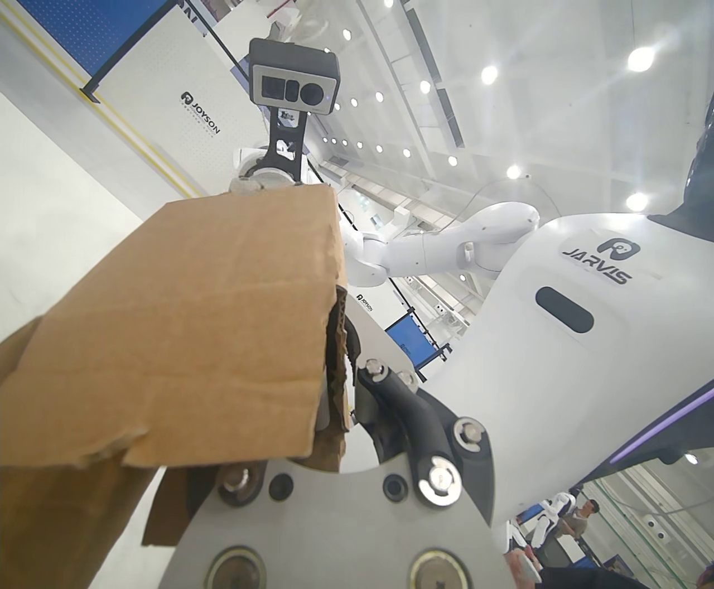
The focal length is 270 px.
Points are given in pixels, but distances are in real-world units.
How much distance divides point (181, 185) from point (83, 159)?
3.079 ft

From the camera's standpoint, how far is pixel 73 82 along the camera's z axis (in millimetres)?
1919

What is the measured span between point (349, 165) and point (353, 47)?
2740 mm

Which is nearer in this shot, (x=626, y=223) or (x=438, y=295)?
(x=626, y=223)

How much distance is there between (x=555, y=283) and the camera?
0.950 ft

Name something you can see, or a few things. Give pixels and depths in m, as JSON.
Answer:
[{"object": "carton", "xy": [194, 334], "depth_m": 0.063}]

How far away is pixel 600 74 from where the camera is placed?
2770 millimetres

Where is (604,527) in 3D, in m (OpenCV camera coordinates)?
(4.366, 3.783, 3.850)

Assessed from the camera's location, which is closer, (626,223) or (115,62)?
(626,223)

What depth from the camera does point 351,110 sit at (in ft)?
22.991

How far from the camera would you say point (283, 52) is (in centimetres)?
17.8

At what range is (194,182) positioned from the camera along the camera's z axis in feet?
8.778

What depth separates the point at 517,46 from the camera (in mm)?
3268

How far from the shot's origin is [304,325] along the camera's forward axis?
6.7 cm

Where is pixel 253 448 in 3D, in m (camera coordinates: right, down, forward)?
(-0.017, 0.028, 0.050)

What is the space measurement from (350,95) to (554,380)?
27.160 ft

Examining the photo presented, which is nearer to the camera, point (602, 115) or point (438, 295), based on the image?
point (602, 115)

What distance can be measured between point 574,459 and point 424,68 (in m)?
6.266
